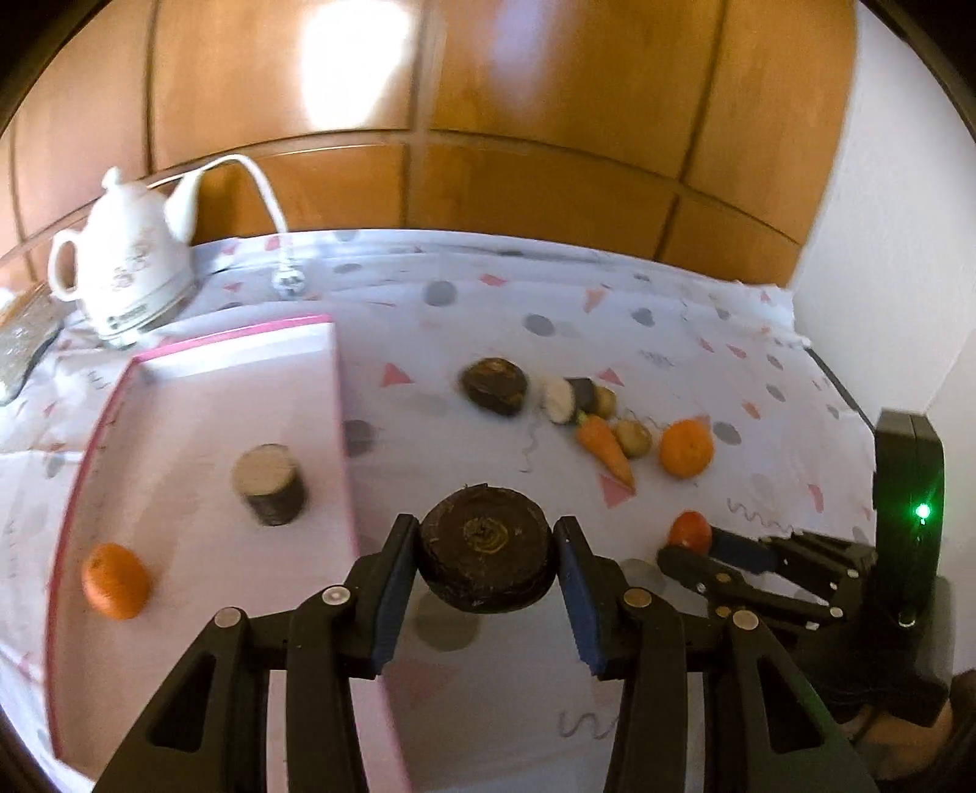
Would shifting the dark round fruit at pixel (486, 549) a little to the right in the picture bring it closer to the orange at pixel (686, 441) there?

yes

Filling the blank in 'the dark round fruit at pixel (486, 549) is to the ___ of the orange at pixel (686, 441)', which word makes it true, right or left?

left

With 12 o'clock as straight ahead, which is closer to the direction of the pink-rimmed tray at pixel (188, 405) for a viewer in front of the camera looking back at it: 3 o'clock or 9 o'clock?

3 o'clock

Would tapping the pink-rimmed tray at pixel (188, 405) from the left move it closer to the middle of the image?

yes

